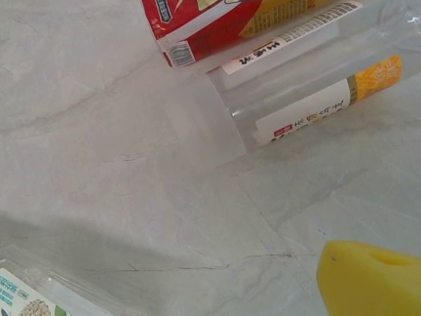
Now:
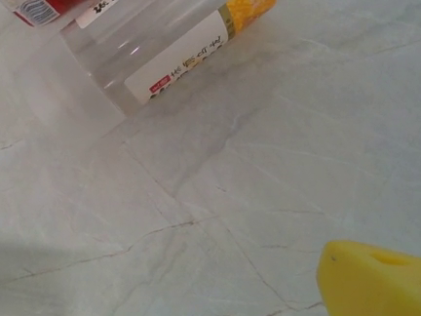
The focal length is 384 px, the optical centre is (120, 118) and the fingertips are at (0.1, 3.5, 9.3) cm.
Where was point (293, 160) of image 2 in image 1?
[396, 220]
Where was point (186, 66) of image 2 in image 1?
[308, 120]
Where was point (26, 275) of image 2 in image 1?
[130, 269]
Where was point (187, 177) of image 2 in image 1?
[290, 215]
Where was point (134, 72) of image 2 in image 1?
[266, 116]
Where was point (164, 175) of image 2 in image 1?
[269, 209]
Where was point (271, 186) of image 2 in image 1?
[371, 239]
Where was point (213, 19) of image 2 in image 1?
[341, 86]
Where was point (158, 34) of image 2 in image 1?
[292, 89]
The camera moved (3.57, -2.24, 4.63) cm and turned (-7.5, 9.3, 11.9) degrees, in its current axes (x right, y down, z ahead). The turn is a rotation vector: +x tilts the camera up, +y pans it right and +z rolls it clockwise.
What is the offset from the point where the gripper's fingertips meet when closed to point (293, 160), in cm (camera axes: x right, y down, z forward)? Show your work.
Match in image 1: (396, 220)
Lens distortion: small
With the camera's turn undone = (396, 220) rotated by (7.5, -9.3, -11.9) degrees = (316, 115)
Shift in y = 115 - 160 = -45 px
Pixels from centre = 115 - 118 = -3 px
Depth = (focal length * move down - pixels from centre * move ahead) / shift = (384 * (-2.24) - (-3) * 4.63) / (-45) = (-860.16 - (-13.89)) / (-45) = -846.27 / (-45) = 18.8 cm
Right of the camera = (x - centre x) * depth / focal length = (293 - 120) * 18.8 / 384 = 8.5 cm
Down from the camera = (y - centre y) * depth / focal length = (160 - 118) * 18.8 / 384 = 2.1 cm
Offset = (right, down, depth) - fingertips = (8.5, 2.1, 18.8) - (0.1, 3.5, 9.3) = (8.4, -1.4, 9.5) cm
Between the fingers? no
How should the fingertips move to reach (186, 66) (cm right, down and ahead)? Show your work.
Match in image 1: (308, 120)
Lens distortion: small
With the camera's turn undone = (308, 120) rotated by (7.5, -9.3, -11.9) degrees = (230, 40)
Shift in x = 230 - 186 = 44 px
Pixels from centre = 230 - 120 = 110 px
Depth = (focal length * move right - pixels from centre * move ahead) / shift = (384 * 3.57 - 110 * 4.63) / 44 = (1370.88 - 509.3) / 44 = 861.58 / 44 = 19.6 cm
Right of the camera = (x - centre x) * depth / focal length = (186 - 120) * 19.6 / 384 = 3.4 cm
Down from the camera = (y - centre y) * depth / focal length = (66 - 118) * 19.6 / 384 = -2.7 cm
Offset = (right, down, depth) - fingertips = (3.4, -2.7, 19.6) - (0.1, 3.5, 9.3) = (3.3, -6.2, 10.3) cm
Between the fingers? no
